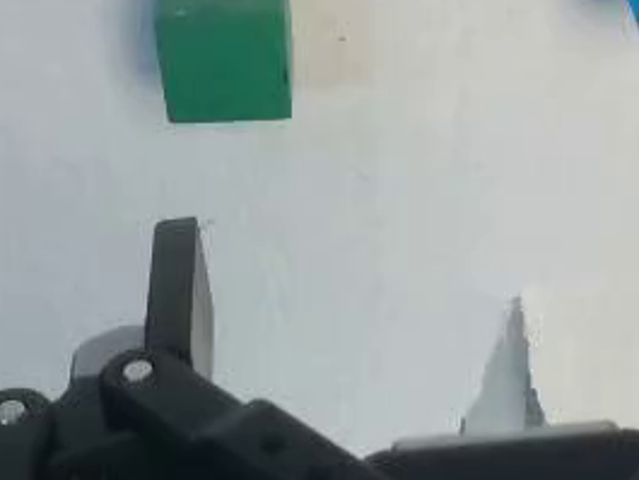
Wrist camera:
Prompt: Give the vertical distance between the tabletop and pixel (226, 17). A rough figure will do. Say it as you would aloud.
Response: five centimetres

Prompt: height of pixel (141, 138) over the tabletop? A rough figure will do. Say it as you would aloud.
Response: zero centimetres

